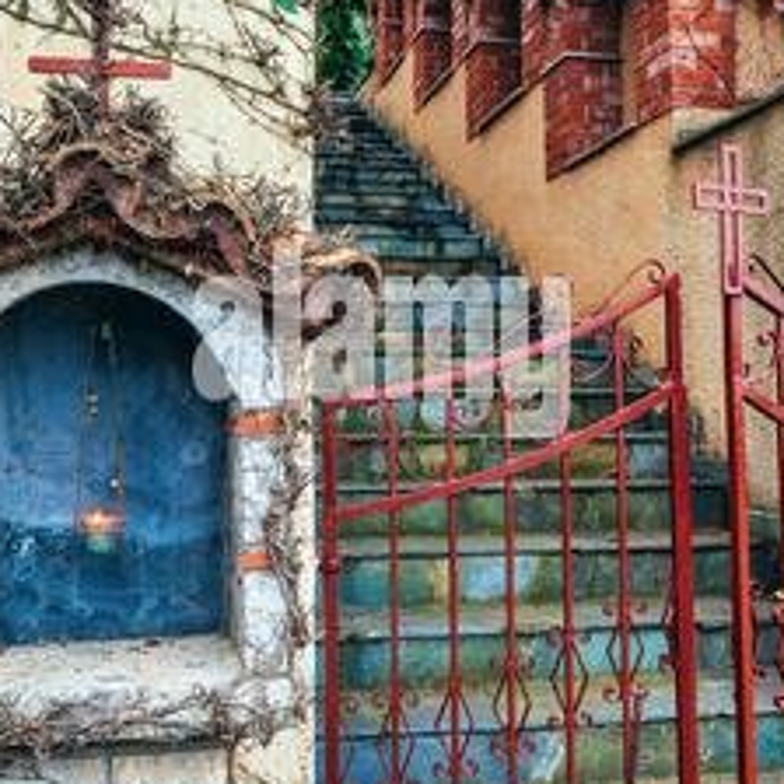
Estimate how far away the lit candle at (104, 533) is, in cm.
241.0
